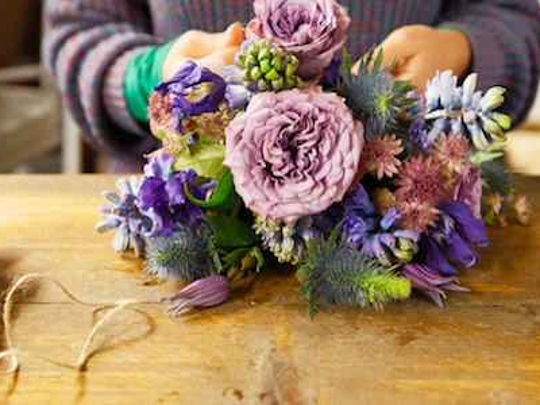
- What is the longest measurement of the spiky thistle head at (346, 277) in cm? Number only.
= 8.1
- Let me know the depth of the spiky thistle head at (346, 277). I need it in cm. Number only.
= 88.8
